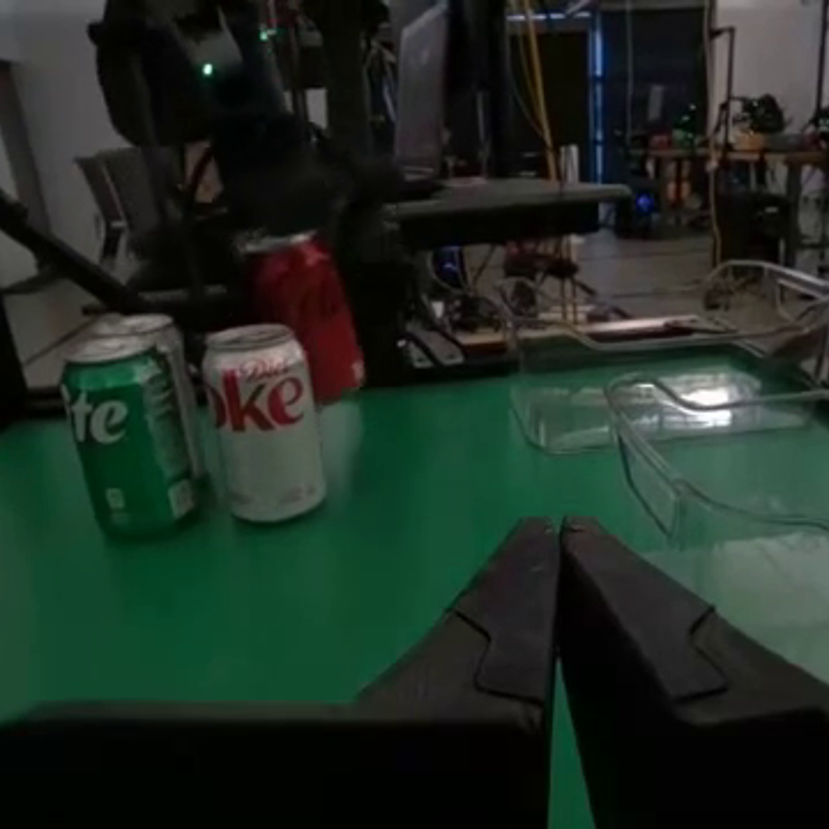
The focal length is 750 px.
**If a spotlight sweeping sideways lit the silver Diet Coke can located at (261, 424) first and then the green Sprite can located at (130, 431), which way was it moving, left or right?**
left

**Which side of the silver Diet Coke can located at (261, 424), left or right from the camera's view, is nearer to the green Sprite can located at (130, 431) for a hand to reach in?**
left

